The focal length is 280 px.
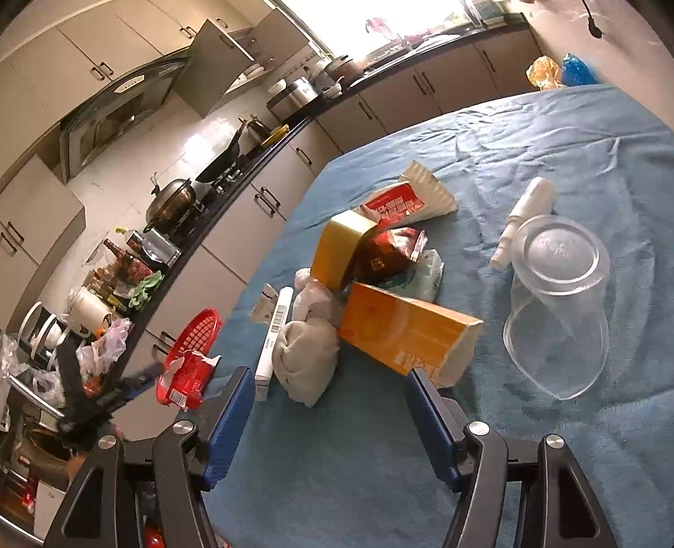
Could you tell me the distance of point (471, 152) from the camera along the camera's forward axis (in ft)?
1.071

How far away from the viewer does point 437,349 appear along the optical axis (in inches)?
6.24

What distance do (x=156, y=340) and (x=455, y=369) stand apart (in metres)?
0.977

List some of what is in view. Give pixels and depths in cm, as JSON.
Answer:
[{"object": "grey wad", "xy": [307, 357], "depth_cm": 20.3}, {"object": "orange carton", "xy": [407, 334], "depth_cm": 17.8}]

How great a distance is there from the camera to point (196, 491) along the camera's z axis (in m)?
0.047

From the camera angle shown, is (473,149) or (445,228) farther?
(473,149)

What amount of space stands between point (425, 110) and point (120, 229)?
1.642 m

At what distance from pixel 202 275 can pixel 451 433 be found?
3.518 feet

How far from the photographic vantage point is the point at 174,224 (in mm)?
1178

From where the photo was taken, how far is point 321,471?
16.5 cm

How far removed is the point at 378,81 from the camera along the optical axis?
128.4 centimetres

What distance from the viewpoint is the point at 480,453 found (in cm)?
5.9

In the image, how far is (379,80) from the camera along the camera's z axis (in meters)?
1.276

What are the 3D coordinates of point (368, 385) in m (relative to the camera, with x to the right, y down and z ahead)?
(0.024, 0.084, 0.199)

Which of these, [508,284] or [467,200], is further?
[467,200]

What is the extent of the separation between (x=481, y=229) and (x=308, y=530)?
0.936 feet

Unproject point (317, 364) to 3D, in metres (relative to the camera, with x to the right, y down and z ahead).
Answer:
(-0.015, 0.069, 0.207)

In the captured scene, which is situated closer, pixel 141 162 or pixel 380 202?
pixel 380 202
